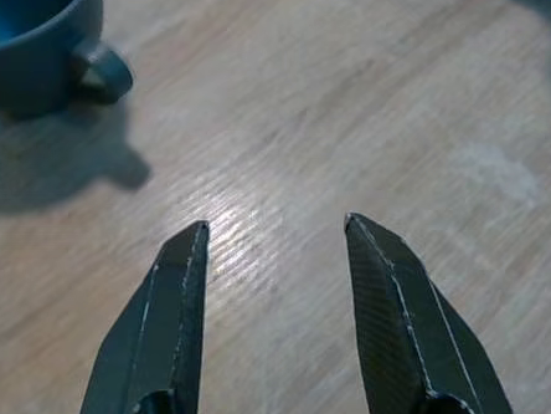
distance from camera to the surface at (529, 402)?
0.178 metres
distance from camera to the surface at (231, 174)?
0.219 metres
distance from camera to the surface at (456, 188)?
0.218 metres
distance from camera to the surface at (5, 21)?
0.232 metres
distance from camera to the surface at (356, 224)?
0.102 metres
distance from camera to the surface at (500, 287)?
0.197 metres
